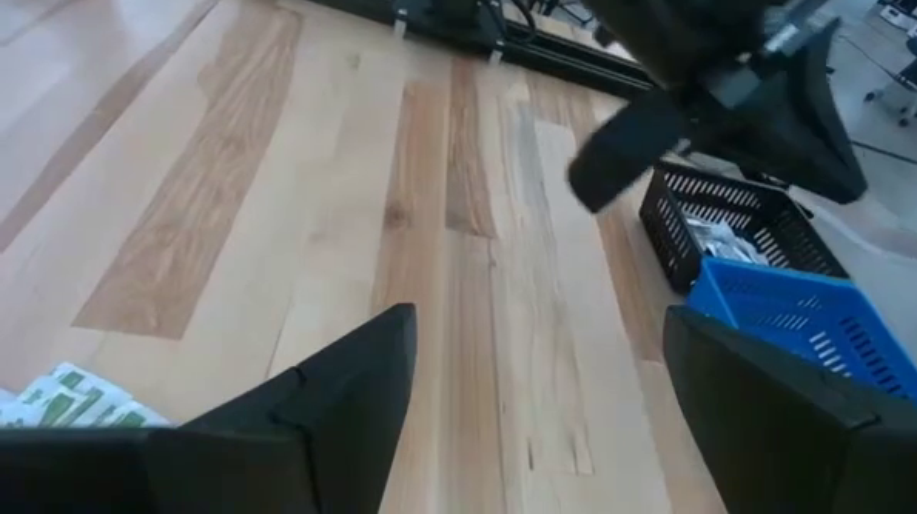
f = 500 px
Prompt: How far left or right should I steer the arm to line up with the blue basket near <806, 311>, in cm?
Response: right by 24.0

Prompt: How far does the hand need to go straight ahead to be even with the blue basket near <806, 311>, in cm? Digits only.
Response: 25.8

